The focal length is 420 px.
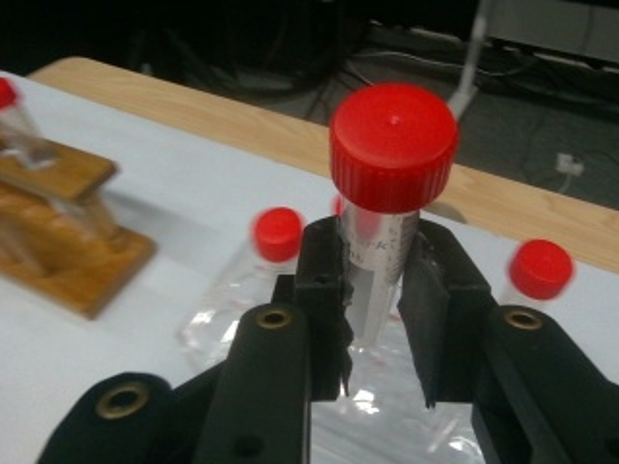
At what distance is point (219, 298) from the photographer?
207 mm

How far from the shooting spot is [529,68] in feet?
5.548

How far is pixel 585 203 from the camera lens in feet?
1.199

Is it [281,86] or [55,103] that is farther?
[281,86]

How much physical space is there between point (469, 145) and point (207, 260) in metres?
1.290

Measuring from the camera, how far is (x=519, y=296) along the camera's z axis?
15.4cm

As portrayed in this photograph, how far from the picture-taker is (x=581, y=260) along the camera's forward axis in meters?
0.325

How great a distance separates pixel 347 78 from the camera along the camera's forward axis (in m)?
1.735

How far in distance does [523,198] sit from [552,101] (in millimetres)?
1488

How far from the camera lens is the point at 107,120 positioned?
0.450 meters

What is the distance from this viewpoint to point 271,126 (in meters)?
0.468

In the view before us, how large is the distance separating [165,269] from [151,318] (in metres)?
0.040

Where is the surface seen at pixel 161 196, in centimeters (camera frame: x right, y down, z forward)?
(-12.6, -3.1, 36.6)

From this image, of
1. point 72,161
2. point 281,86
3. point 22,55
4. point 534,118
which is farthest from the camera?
point 281,86

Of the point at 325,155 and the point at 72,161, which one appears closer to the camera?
the point at 72,161

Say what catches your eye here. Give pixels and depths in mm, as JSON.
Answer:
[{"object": "red cap", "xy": [391, 145], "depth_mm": 55}]

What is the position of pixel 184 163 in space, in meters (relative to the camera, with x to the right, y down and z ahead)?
(-0.115, -0.064, 0.396)

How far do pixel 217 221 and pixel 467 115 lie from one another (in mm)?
1425
